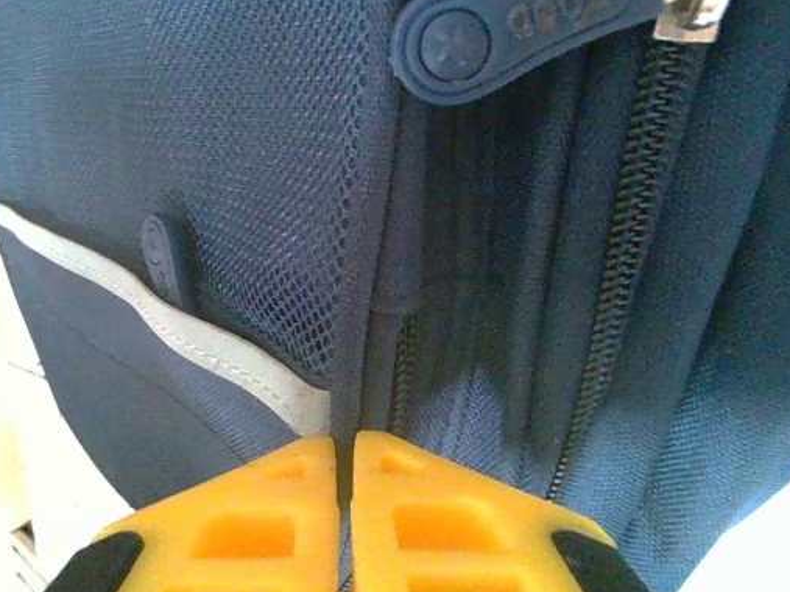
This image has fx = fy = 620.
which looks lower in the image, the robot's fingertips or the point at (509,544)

the point at (509,544)

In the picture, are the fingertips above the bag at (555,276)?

no

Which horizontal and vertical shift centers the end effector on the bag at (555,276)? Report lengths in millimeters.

33mm to the right, 24mm up

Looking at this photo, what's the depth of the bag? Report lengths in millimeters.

97mm

